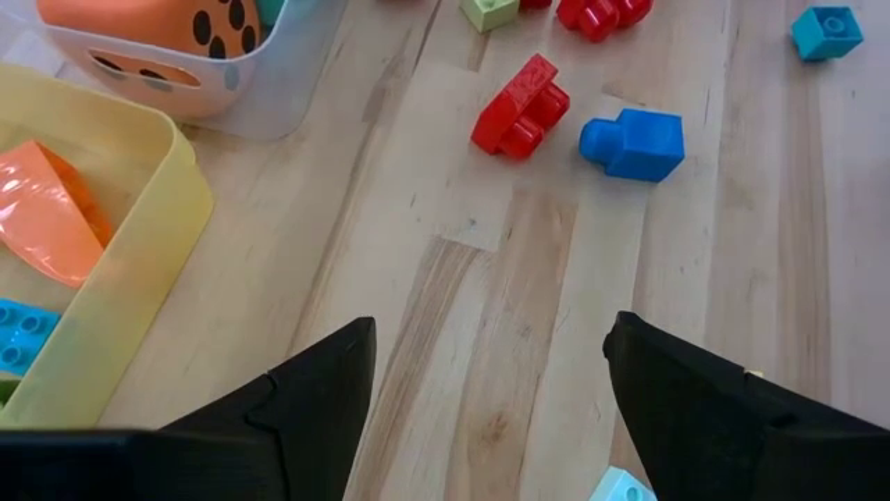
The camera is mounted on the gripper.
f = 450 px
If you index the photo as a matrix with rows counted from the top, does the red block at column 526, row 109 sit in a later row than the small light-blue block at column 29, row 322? no
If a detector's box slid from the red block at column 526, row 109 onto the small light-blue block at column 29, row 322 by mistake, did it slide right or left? left
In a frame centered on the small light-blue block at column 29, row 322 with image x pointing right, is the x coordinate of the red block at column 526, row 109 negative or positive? positive
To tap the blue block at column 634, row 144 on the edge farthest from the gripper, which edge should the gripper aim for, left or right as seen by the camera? right
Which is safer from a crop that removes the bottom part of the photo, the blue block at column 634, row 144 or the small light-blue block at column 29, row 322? the blue block
